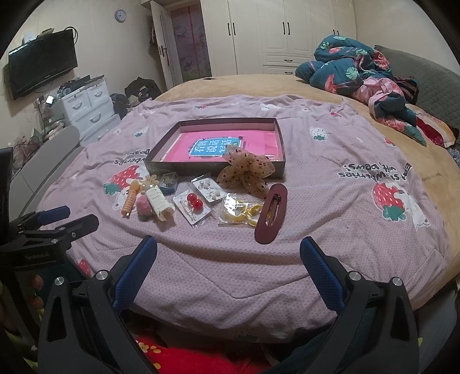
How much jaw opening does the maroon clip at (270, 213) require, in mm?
Approx. 36 millimetres.

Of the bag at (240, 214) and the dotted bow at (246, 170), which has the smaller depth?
The bag.

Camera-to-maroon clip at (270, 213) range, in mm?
Approx. 256 millimetres.

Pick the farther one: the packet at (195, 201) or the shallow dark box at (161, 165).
The shallow dark box.

